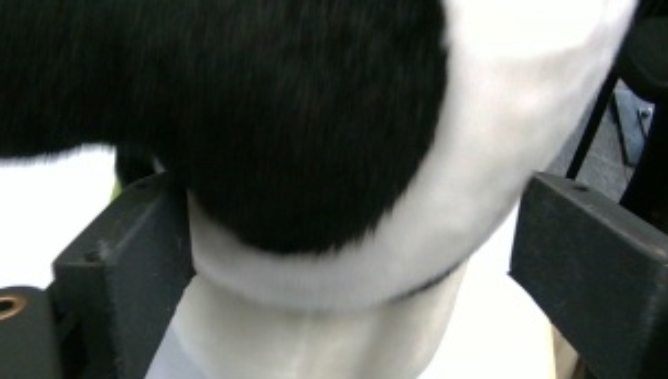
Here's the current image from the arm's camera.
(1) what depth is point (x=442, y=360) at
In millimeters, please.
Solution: approx. 241 mm
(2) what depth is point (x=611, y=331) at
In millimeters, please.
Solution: approx. 77 mm
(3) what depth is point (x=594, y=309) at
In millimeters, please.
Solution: approx. 81 mm
